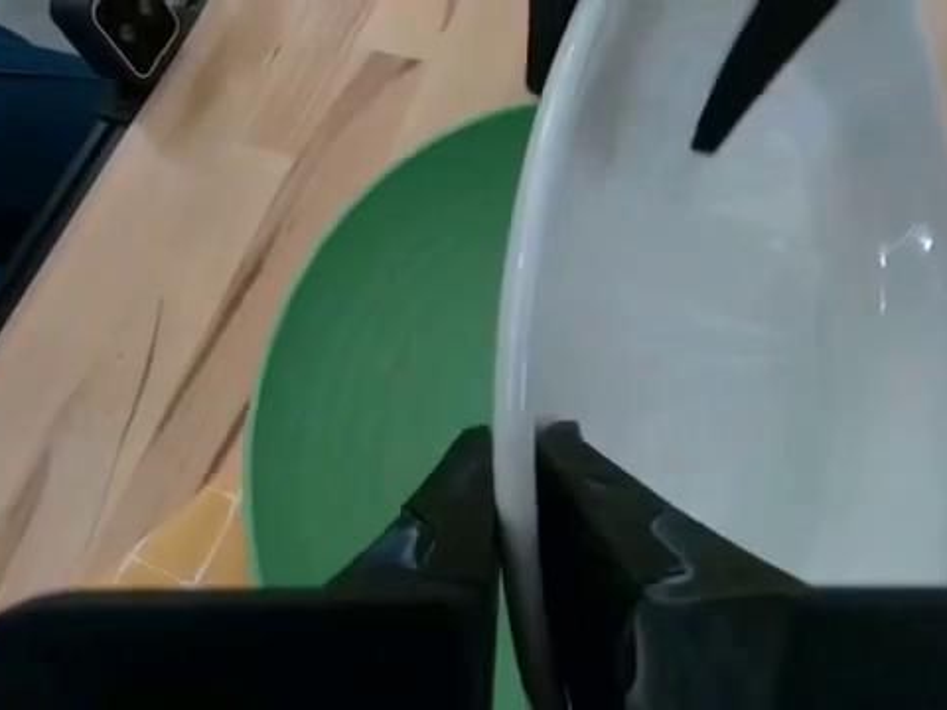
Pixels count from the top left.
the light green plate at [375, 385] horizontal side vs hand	Left
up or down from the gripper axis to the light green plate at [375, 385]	Down
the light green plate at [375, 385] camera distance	21.9 centimetres
